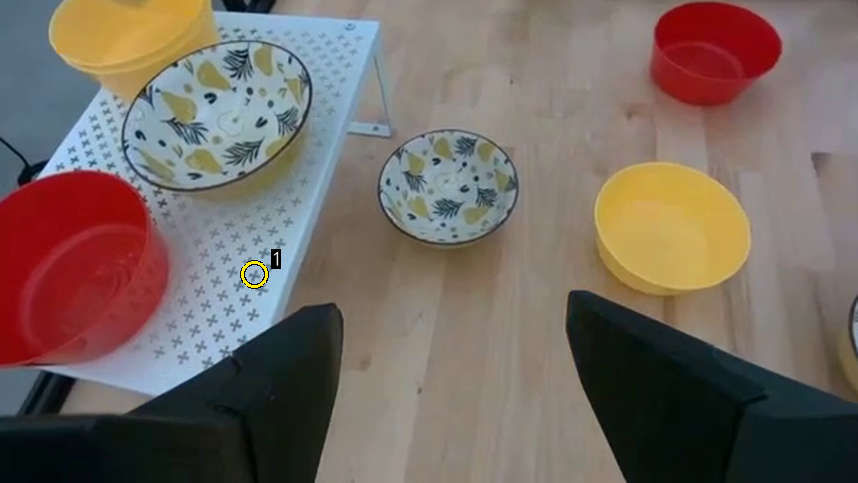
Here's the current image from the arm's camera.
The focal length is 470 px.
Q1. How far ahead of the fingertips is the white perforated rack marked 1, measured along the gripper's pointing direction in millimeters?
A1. 163 millimeters

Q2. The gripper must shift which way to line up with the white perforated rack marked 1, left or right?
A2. left

